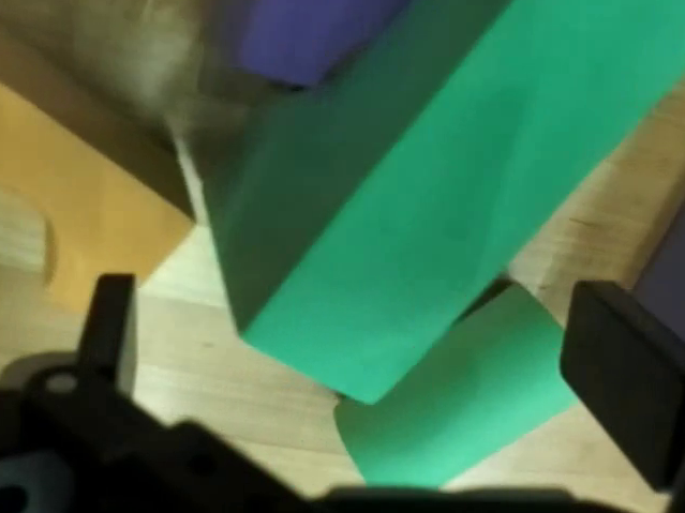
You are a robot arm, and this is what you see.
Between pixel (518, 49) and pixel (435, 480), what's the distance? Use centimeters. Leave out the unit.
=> 15.7
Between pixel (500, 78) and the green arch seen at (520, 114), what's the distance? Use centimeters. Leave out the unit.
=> 0.8
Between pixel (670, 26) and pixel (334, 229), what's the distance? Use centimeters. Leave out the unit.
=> 6.4
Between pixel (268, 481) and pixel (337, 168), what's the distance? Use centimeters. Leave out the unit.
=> 7.7
